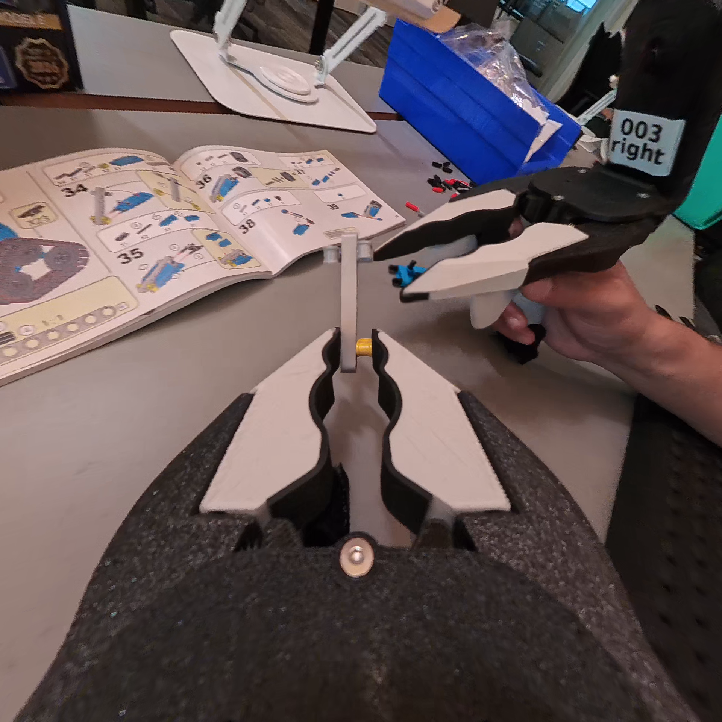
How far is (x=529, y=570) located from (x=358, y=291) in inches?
8.77

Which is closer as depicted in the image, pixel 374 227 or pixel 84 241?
pixel 84 241

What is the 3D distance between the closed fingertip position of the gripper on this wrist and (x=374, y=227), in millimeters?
194

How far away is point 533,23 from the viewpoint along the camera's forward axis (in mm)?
4651

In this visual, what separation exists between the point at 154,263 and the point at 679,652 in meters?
0.370

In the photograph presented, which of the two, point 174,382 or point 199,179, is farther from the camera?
point 199,179

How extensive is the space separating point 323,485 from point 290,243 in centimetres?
20.5

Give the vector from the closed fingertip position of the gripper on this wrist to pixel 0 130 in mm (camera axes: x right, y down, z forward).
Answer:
(-238, -138, 47)

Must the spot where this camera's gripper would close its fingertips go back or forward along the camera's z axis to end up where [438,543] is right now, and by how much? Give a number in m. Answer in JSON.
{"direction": "back", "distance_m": 0.096}

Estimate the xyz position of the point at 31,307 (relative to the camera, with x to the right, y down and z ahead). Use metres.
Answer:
(-0.164, -0.027, 0.150)

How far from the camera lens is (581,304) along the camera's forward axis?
0.672 ft

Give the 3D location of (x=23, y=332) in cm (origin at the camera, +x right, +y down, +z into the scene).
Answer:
(-16.1, -1.3, 14.4)

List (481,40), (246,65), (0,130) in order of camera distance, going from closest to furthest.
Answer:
(0,130) < (246,65) < (481,40)

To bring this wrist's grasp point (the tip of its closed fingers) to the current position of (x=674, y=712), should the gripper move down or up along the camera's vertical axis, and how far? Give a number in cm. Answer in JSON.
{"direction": "down", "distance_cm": 6.1}

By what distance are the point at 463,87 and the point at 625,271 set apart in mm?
388

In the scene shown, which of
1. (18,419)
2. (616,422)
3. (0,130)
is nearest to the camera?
(18,419)

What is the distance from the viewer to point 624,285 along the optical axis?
0.667ft

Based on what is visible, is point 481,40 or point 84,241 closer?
point 84,241

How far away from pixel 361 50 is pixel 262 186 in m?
3.771

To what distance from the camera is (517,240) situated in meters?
0.162

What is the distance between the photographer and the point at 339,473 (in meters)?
0.169

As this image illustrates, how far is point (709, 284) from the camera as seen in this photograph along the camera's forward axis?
1.036 metres

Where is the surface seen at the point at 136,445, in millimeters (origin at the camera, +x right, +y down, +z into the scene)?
(-105, 40, 142)

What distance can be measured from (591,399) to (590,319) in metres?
0.123

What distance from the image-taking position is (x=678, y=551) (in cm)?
20.8

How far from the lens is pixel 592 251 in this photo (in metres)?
0.152

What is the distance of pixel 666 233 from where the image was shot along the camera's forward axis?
83.3 centimetres
